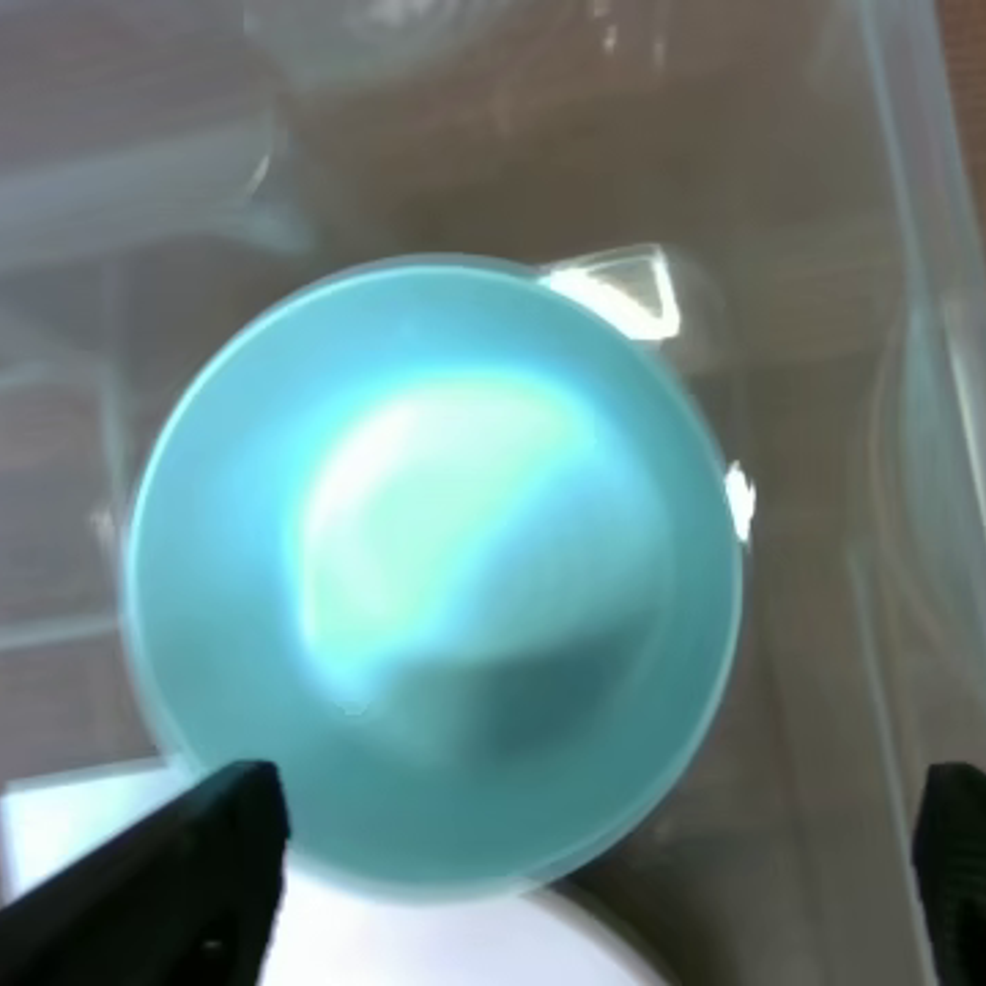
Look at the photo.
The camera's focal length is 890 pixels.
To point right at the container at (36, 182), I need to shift 0.165m left and 0.046m up.
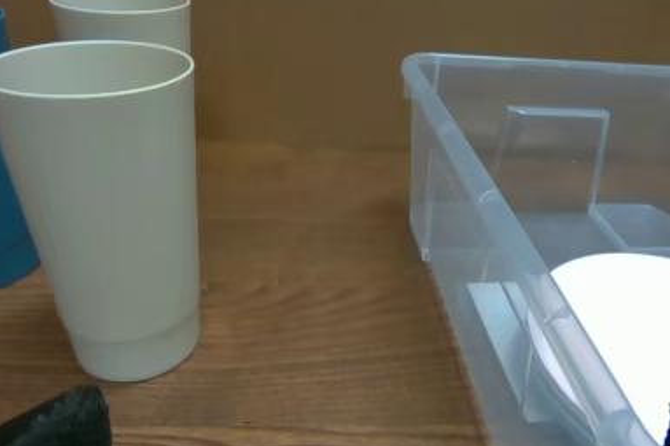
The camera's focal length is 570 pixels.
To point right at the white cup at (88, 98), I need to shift 0.119m left and 0.015m up.
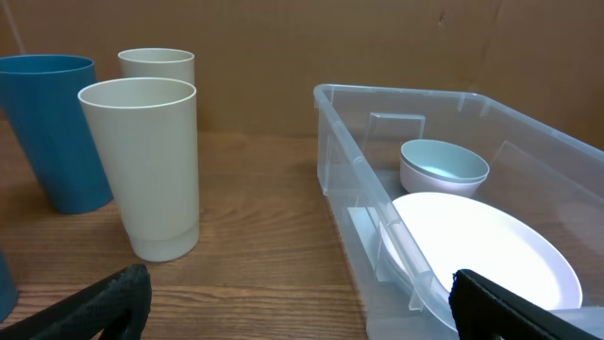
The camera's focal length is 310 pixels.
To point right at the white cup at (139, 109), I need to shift 0.119m left and 0.015m up.
